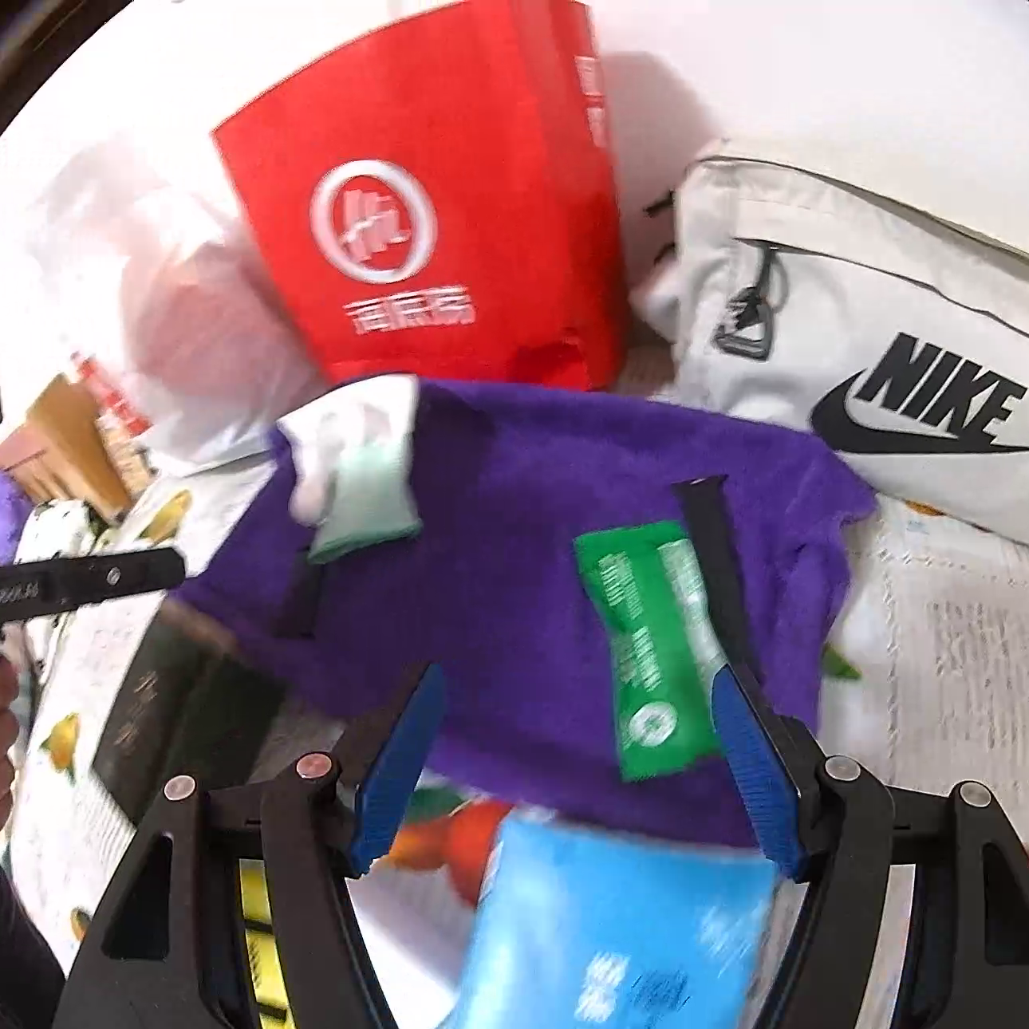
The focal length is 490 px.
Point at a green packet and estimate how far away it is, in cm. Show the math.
Position in the image: (648, 636)
Endpoints: (611, 657), (714, 636)
Size in the image = sqrt((714 - 611)**2 + (657 - 636)**2) = 105 px
Actual size ~ 4.7 cm
Depth = focal length * actual size / size in the image = 490 * 4.7 / 105 = 21.9 cm
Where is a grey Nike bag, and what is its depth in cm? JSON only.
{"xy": [926, 375], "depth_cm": 18.8}
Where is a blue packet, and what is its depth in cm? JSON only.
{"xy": [616, 917], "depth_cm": 11.0}
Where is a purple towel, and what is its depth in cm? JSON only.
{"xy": [503, 559], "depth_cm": 25.9}
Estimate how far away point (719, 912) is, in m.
0.107
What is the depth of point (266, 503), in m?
0.281
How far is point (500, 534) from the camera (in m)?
0.269
